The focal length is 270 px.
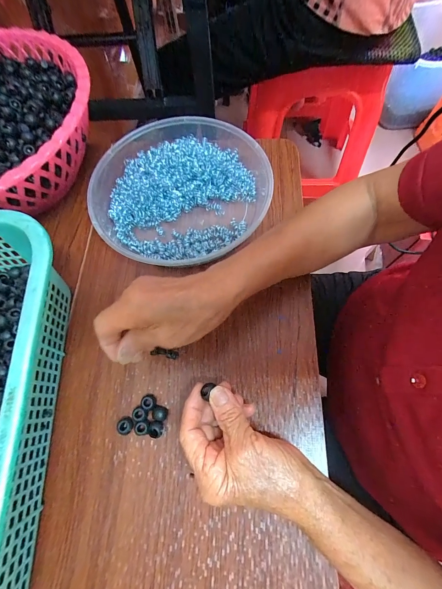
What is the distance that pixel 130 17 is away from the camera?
0.430 m

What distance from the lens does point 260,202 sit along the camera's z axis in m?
0.363

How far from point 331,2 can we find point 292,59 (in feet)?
0.323

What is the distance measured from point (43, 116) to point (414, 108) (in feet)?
5.076

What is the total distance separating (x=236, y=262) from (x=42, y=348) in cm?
20.0

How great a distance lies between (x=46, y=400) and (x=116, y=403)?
0.066 metres

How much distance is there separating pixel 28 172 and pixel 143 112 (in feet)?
1.098

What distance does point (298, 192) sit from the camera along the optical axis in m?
0.366

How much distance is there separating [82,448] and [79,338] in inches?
4.53

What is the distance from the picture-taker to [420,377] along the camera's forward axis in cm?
22.6

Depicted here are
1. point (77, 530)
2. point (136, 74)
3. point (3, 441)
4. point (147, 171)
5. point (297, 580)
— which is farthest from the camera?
point (136, 74)

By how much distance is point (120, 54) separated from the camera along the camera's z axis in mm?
493

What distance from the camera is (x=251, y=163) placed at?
14.60 inches

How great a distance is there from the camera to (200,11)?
1.678 feet

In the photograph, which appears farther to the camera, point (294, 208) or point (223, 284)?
point (294, 208)

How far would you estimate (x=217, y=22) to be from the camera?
0.520 m

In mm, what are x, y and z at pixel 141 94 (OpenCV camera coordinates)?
(-164, -411, 556)

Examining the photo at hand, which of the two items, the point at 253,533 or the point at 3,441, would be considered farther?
the point at 253,533

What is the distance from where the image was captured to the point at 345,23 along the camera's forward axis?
0.499m

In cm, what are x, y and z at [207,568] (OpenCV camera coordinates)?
(-1.2, 23.8, 23.5)

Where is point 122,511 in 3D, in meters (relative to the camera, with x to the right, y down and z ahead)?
(-0.093, 0.203, 0.253)

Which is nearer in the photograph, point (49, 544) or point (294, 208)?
point (49, 544)

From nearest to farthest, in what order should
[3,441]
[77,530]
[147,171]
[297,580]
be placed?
[3,441] → [297,580] → [77,530] → [147,171]
